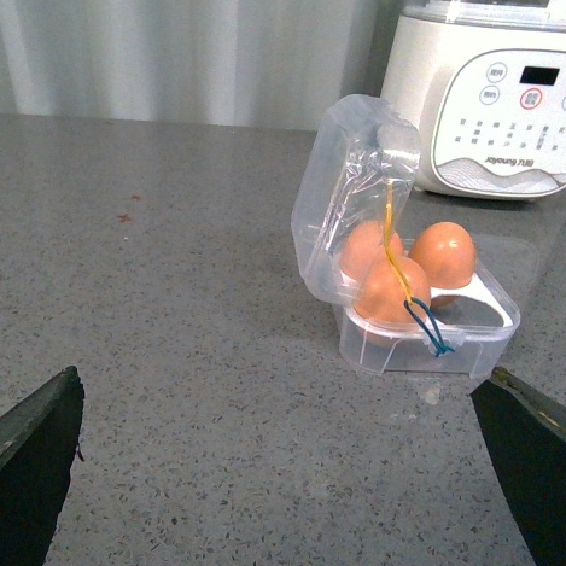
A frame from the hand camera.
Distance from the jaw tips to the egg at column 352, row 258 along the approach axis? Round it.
15 cm.
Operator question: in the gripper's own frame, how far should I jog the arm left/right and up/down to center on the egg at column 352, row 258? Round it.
5 cm to the right, 5 cm down.
